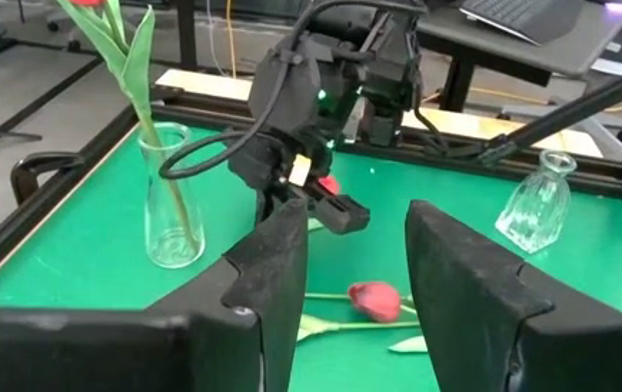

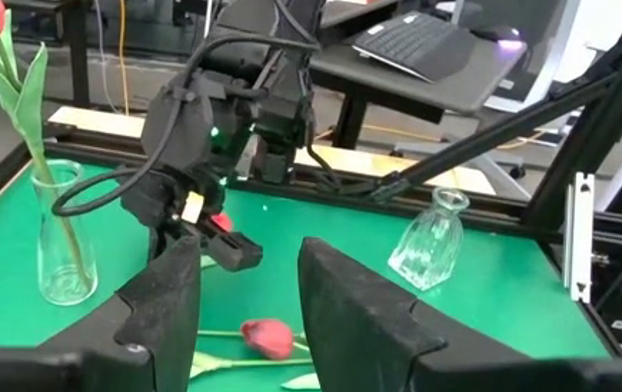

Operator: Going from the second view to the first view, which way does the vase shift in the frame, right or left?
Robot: right
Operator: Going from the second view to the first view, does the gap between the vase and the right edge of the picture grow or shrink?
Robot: shrink
